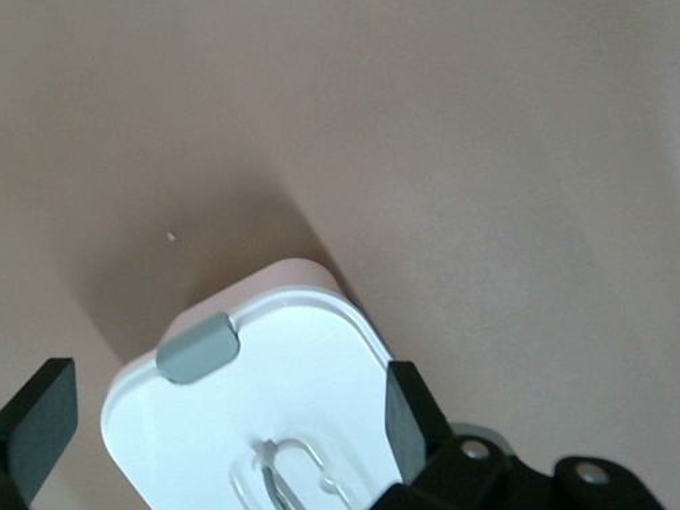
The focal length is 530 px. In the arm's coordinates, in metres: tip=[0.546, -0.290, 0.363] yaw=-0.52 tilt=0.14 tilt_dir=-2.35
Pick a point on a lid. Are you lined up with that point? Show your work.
Lid: at (274, 380)
Going straight down, the gripper lands at: (266, 170)
Offset right in the picture ≈ 0.008 m
Offset up in the picture ≈ -0.135 m
Picture right, in the arm's axes = (cos(yaw), sin(yaw)) = (cos(-0.52), sin(-0.52)) = (0.868, -0.497)
Picture up, in the arm's axes = (-sin(yaw), cos(yaw)) = (0.497, 0.868)
Move = offset right · picture right + offset up · picture up = 0.008 · (0.868, -0.497) + (-0.135) · (0.497, 0.868) = (-0.060, -0.121) m
Target = tip + move = (0.546, -0.290) + (-0.060, -0.121) = (0.486, -0.411) m
Distance to move = √((-0.060)² + (-0.121)²) = 0.135 m
Lined up (within 0.02 m)? 0.135 ≥ 0.02, so no
